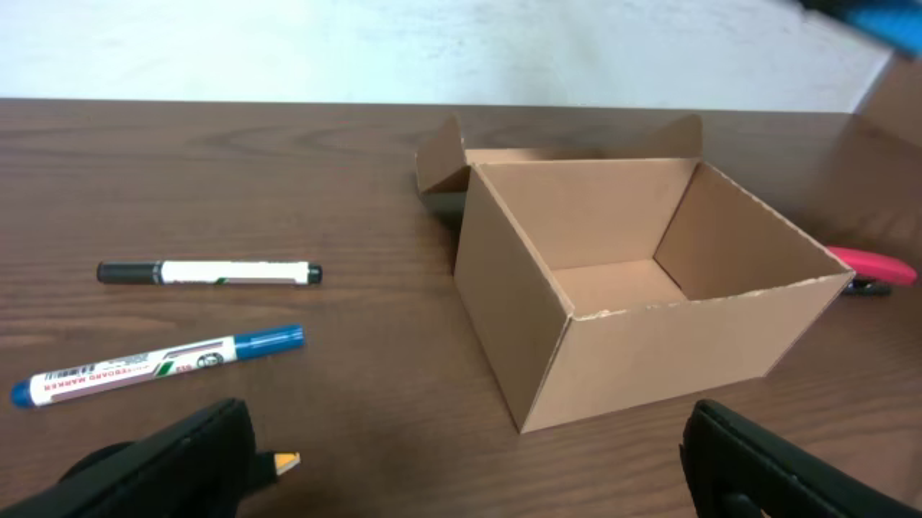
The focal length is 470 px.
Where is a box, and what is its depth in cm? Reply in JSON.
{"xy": [644, 287], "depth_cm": 38.5}
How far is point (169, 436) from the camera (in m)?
0.074
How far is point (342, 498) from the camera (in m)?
0.226
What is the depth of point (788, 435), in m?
0.293
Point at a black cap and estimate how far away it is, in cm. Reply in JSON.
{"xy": [113, 272], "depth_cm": 30.2}
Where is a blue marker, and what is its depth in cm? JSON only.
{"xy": [52, 387], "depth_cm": 23.5}
